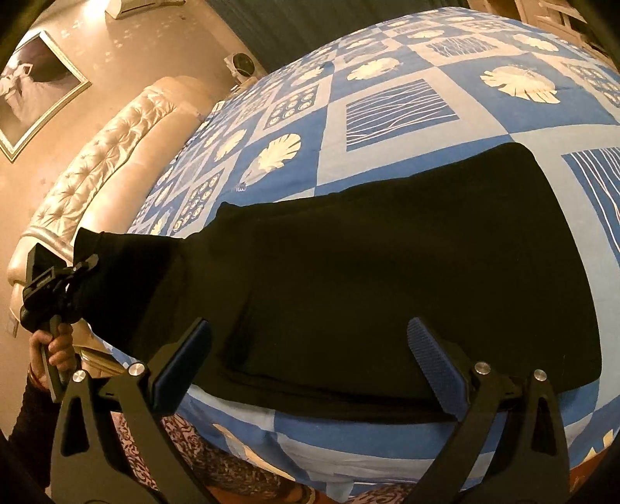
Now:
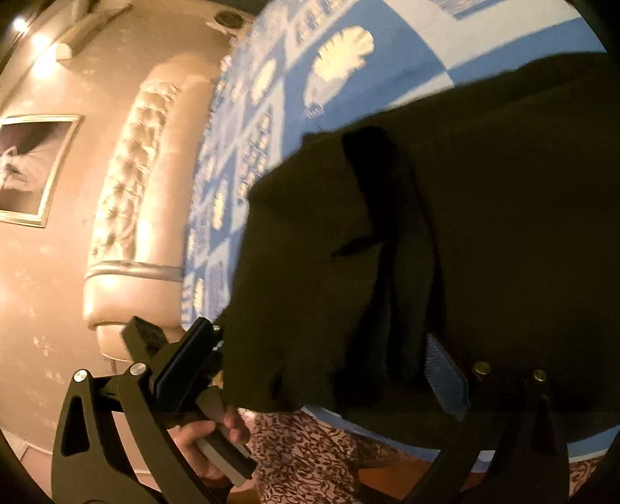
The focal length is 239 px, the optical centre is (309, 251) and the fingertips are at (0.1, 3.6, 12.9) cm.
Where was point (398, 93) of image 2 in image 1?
[283, 194]
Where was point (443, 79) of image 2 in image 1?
[310, 192]
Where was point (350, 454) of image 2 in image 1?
[196, 455]
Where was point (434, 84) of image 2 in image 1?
[303, 194]
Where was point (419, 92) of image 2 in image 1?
[292, 196]
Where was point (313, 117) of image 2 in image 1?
[237, 192]
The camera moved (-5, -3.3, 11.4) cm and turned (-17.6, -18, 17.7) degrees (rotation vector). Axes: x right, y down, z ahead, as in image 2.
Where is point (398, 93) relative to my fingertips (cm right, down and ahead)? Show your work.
Same point in image 1: (283, 194)
Lens distortion: too large to triangulate
Depth by eye ≈ 15.2 cm
Right of the camera ≈ 7.1 cm
Down from the camera ≈ -12.7 cm
Offset = (right, down, depth) - fingertips = (7.1, -12.7, 15.2) - (0.1, 3.6, 12.9) = (7.0, -16.3, 2.3) cm
Is that point where the fingertips would close? no
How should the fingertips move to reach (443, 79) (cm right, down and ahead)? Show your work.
Same point in image 1: (310, 192)
Lens distortion: too large to triangulate
Depth by eye ≈ 11.8 cm
Right of the camera ≈ 9.6 cm
Down from the camera ≈ -12.3 cm
Offset = (right, down, depth) - fingertips = (9.6, -12.3, 11.8) - (0.1, 3.6, 12.9) = (9.5, -15.9, -1.1) cm
Is that point where the fingertips would close? no
